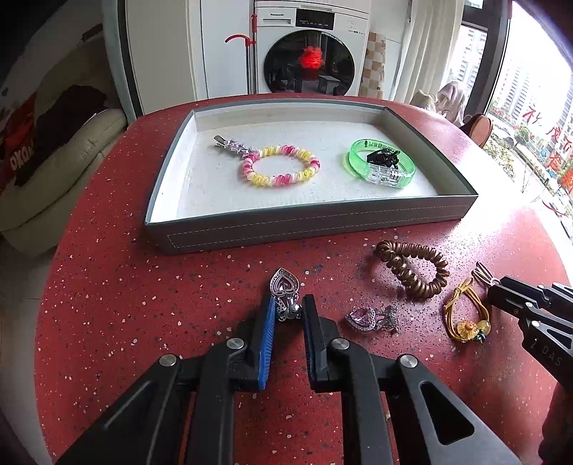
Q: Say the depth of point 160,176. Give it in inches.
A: 5.8 in
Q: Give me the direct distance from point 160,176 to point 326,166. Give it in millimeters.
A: 154 mm
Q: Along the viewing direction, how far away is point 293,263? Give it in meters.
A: 0.150 m
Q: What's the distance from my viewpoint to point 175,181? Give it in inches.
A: 7.0 in
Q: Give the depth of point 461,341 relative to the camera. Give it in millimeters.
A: 113 mm
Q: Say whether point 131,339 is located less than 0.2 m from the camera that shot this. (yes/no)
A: Yes
